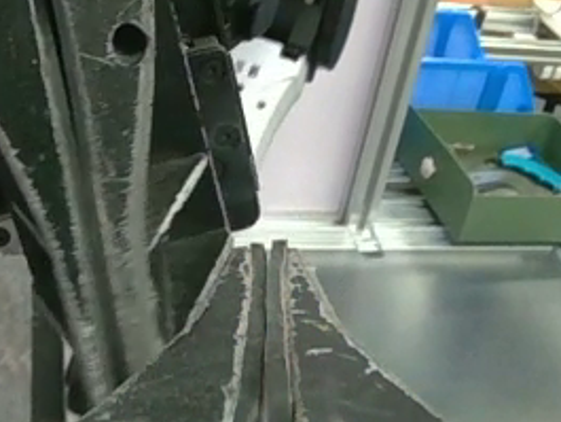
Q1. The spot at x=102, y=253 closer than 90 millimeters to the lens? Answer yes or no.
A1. no

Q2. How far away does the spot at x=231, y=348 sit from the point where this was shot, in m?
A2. Somewhere near 0.100 meters.

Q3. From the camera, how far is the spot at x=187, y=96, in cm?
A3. Roughly 21.7 centimeters from the viewpoint.

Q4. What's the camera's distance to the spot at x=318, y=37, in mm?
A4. I'd say 591 millimeters.

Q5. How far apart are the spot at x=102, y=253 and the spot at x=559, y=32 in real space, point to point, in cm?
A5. Close to 133.1 centimeters.

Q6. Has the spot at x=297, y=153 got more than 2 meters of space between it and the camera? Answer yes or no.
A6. no

